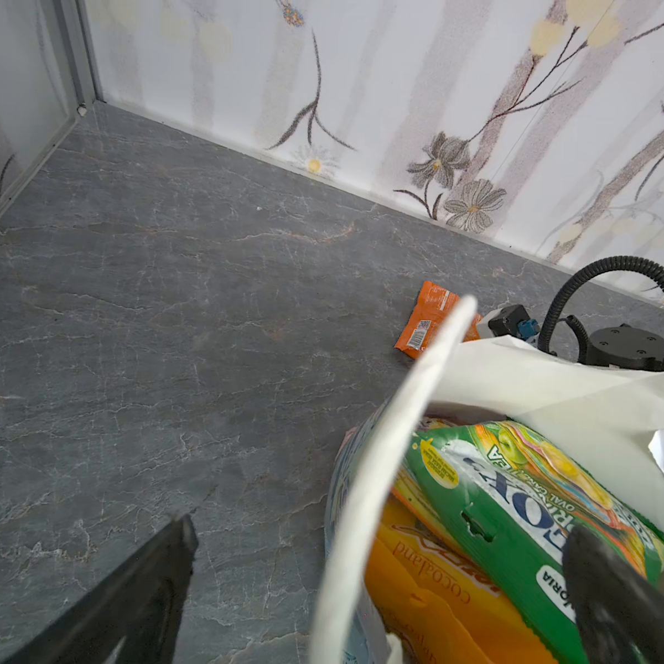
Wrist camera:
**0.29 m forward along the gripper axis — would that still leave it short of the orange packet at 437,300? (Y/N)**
Y.

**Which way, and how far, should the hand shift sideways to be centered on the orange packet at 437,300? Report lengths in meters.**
Maybe 0.090 m right.

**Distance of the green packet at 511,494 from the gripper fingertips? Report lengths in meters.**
My estimate: 0.125 m.

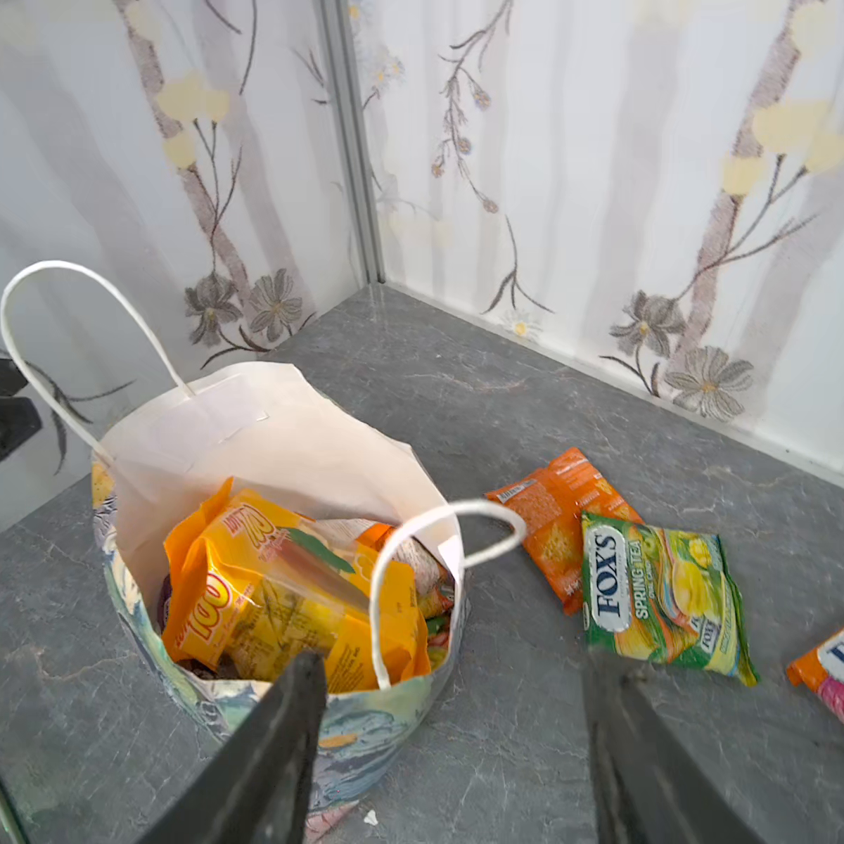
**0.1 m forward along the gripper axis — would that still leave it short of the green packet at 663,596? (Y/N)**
Y.

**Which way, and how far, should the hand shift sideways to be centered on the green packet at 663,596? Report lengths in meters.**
Maybe 0.201 m right.

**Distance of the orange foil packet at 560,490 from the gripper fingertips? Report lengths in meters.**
My estimate: 0.449 m.

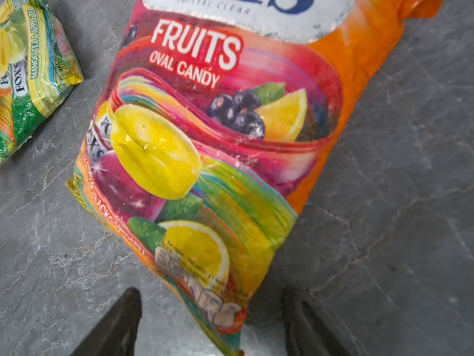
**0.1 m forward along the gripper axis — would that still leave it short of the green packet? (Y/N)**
Y.

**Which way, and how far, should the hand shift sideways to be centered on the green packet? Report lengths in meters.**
Maybe 0.142 m left.

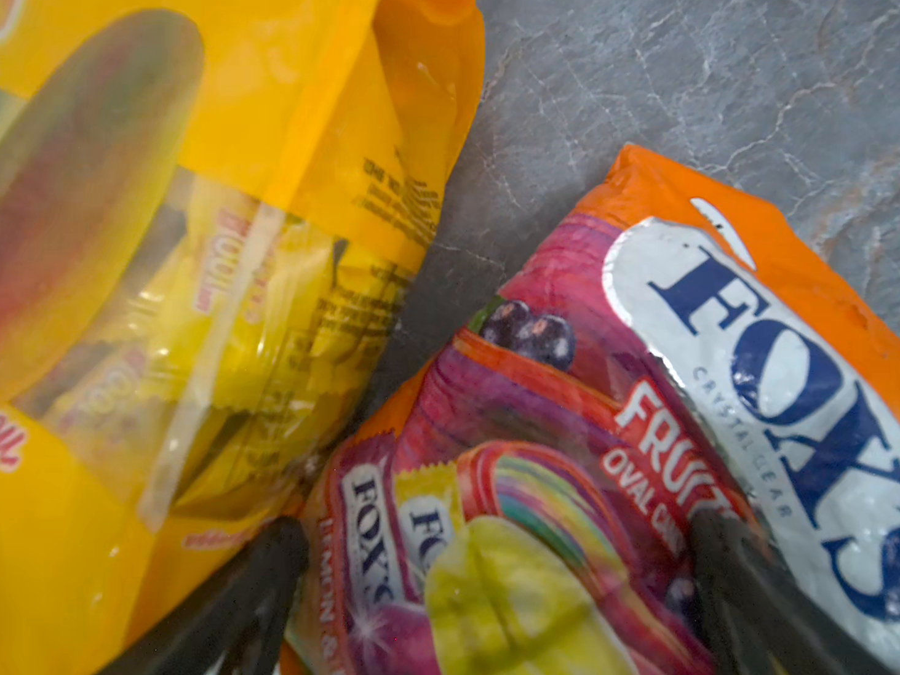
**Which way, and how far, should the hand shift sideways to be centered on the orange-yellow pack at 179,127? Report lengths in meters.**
Maybe 0.052 m left.

